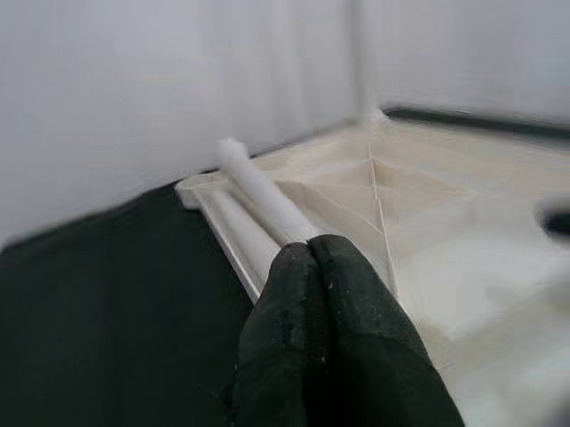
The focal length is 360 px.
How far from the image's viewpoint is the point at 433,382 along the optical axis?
0.196 feet

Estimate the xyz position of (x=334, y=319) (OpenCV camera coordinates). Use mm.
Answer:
(8, 20, 66)

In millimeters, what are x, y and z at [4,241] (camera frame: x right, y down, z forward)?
(-508, 51, 641)

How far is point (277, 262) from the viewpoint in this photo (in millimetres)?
87

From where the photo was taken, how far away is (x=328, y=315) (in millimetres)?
68

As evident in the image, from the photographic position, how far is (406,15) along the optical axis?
78.6 cm

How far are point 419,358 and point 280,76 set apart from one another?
2.394ft

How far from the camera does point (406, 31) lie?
2.619 feet

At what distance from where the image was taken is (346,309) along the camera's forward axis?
66 mm

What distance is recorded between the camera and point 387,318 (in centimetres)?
6.4

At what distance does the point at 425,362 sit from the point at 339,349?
14 mm

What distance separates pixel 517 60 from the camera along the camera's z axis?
88.6 centimetres

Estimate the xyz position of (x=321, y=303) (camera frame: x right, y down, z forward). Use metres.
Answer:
(0.006, 0.017, 0.069)

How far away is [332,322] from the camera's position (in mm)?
66
